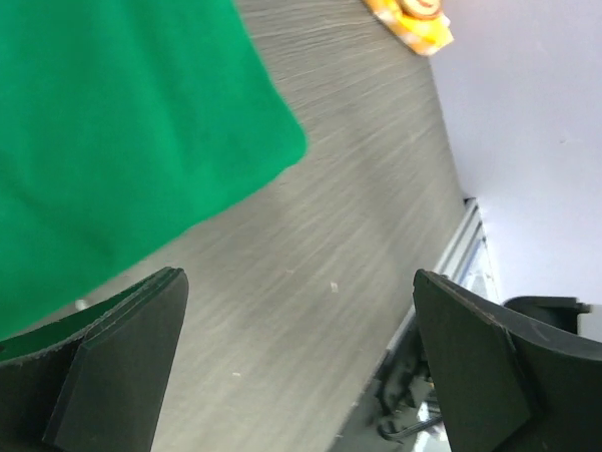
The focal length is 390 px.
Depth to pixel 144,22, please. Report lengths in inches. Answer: Estimated at 7.0 in.
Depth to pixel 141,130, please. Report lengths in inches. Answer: Estimated at 6.5 in.
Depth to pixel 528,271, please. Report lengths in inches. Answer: Estimated at 25.0 in.
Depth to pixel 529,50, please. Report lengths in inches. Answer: Estimated at 19.8 in.
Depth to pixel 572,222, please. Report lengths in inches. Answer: Estimated at 22.2 in.
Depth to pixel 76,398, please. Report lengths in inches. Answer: Estimated at 3.1 in.
